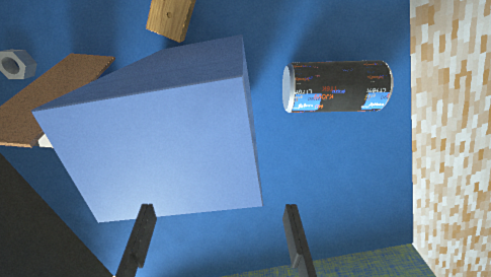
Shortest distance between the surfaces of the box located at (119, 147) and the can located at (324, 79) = 0.05 m
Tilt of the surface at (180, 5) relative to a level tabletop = 0°
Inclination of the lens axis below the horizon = 61°
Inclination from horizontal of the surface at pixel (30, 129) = 74°
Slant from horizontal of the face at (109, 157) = 0°
